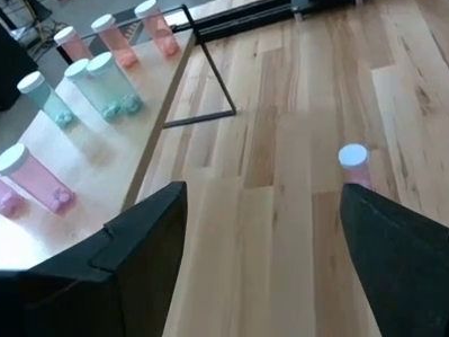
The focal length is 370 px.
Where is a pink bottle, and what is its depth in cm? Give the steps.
Position in the image: (16, 166)
Edges: (3, 152), (65, 211)
Size in the image = sqrt((65 - 3)^2 + (211 - 152)^2) = 86 px
True size ≈ 6.8 cm
Distance from the camera = focal length * true size / size in the image = 370 * 6.8 / 86 = 29.3 cm
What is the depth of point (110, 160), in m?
0.333
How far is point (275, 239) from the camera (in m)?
0.386
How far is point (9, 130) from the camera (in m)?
2.715
